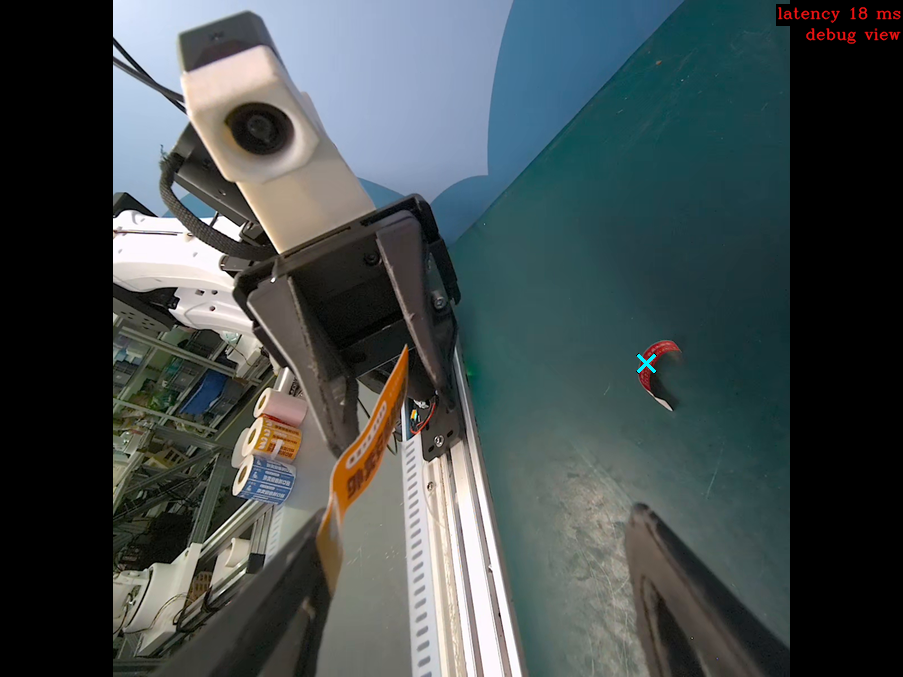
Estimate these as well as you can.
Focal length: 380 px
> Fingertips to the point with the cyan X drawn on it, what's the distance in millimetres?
Around 293 mm, I'd say.
